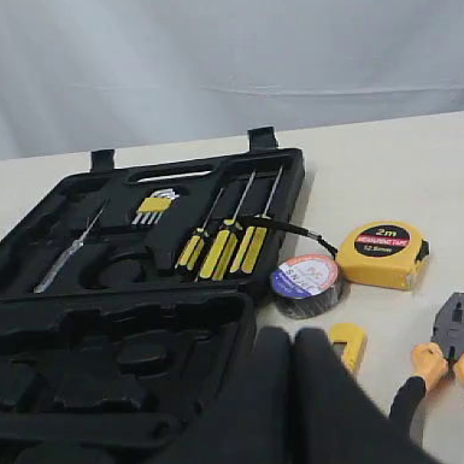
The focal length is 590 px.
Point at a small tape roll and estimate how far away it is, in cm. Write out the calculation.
Pixel: (306, 285)
Opposite edges: (274, 295), (341, 276)
Size in pixels = √((341 - 274)² + (295 - 276)²) = 70 px
True size ≈ 5.0 cm
Distance from the camera = focal length · true size / size in pixels = 590 · 5.0 / 70 = 42.1 cm
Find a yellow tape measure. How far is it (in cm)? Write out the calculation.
Pixel: (385, 252)
Opposite edges: (342, 247), (424, 258)
Size in pixels = √((424 - 342)² + (258 - 247)²) = 83 px
True size ≈ 6.1 cm
Distance from the camera = focal length · true size / size in pixels = 590 · 6.1 / 83 = 43.4 cm
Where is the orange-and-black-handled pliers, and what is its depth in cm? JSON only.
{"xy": [451, 348], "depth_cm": 35.6}
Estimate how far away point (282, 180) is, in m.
0.55
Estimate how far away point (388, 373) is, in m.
0.36
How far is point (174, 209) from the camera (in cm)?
54.9
